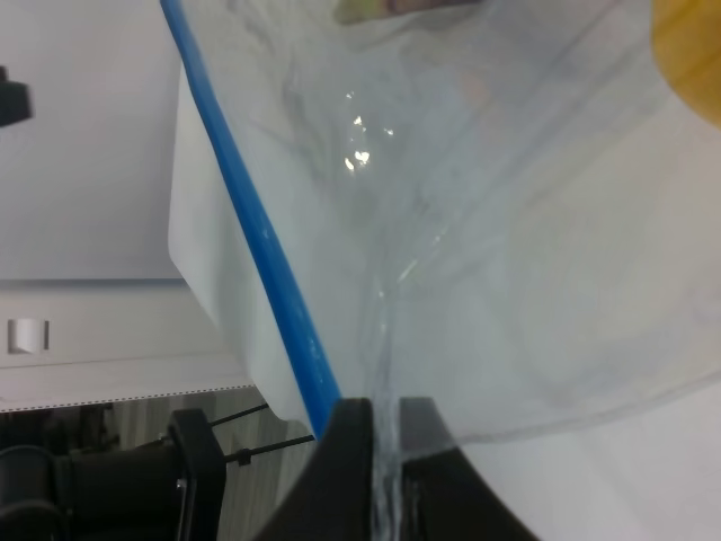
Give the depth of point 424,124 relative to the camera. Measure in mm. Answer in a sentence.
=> The z-distance from the camera to point 424,124 is 357 millimeters.
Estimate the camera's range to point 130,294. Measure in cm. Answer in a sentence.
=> Measured from the camera, point 130,294 is 134.0 centimeters away.
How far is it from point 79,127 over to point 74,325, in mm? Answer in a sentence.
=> Point 79,127 and point 74,325 are 685 millimeters apart.
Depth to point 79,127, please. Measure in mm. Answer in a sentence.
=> Along the camera's viewing axis, point 79,127 is 770 millimeters out.
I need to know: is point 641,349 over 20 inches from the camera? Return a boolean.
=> False
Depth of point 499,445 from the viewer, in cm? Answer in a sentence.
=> Point 499,445 appears at a camera distance of 31.3 centimeters.
